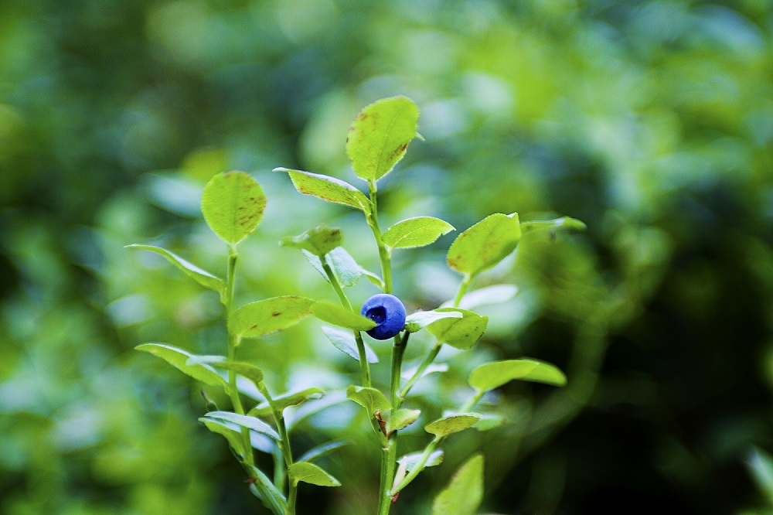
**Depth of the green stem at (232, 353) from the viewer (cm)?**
17.3

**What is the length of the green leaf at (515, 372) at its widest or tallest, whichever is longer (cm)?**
1.8

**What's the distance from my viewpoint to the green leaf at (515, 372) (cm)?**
18.4

